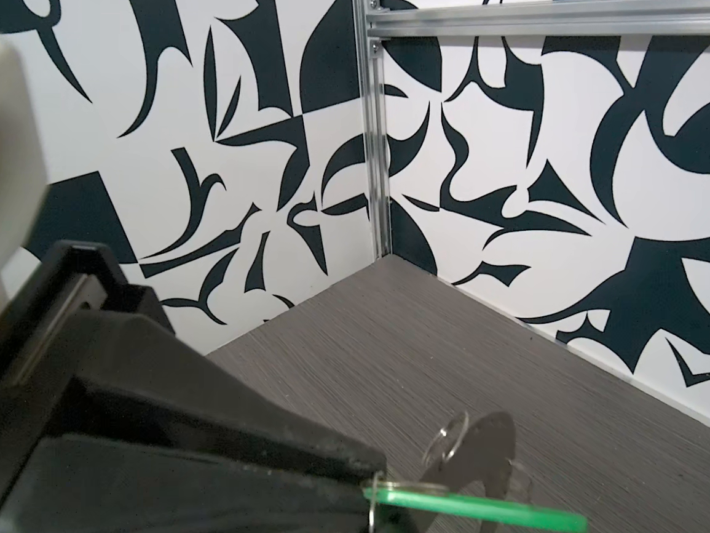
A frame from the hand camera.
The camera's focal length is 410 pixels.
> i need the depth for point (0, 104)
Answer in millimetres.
~62 mm
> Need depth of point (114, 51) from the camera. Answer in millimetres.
~567 mm
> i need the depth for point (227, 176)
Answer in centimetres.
~70.6 cm
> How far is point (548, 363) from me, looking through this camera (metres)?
~0.592 m
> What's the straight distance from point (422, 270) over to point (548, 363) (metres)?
~0.316 m
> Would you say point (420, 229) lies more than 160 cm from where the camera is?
No
